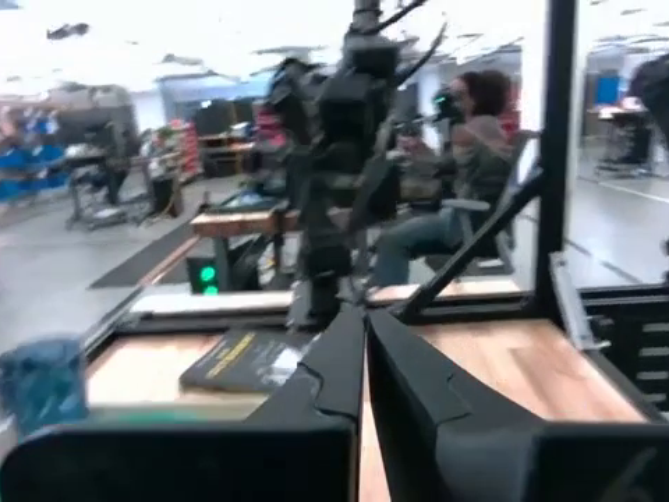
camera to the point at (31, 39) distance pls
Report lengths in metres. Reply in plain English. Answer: The camera is separated from the point at (31, 39) by 4.651 metres.
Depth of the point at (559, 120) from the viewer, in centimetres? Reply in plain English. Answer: The z-distance from the camera to the point at (559, 120) is 64.4 centimetres.
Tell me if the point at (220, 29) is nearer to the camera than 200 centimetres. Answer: no
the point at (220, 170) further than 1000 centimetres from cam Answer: no
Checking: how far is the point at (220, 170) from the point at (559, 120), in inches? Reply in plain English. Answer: The segment joining the point at (220, 170) and the point at (559, 120) has a length of 188.7 inches.
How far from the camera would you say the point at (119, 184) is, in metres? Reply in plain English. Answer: The camera is separated from the point at (119, 184) by 5.249 metres.
